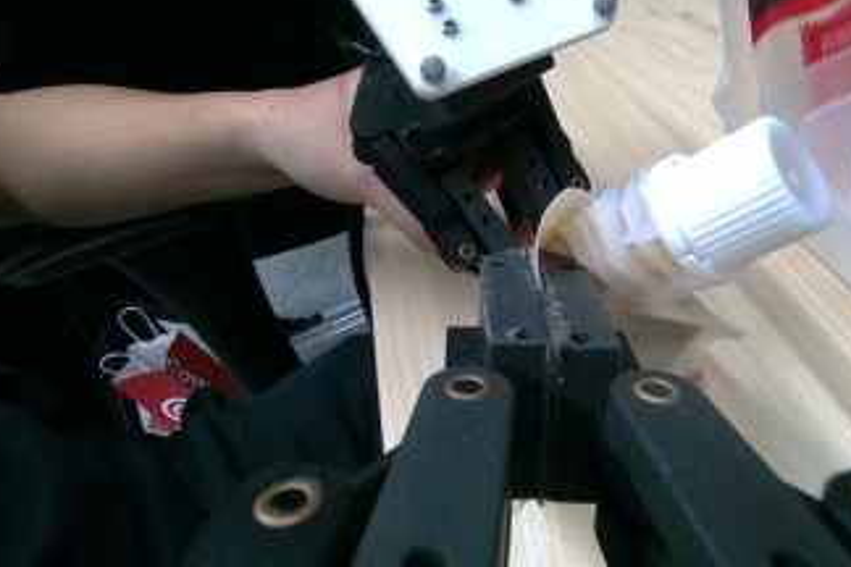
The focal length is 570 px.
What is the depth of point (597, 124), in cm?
34.8
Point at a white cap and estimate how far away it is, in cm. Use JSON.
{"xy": [736, 195], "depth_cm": 9.1}
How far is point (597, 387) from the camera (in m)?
0.08
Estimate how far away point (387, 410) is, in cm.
25.8
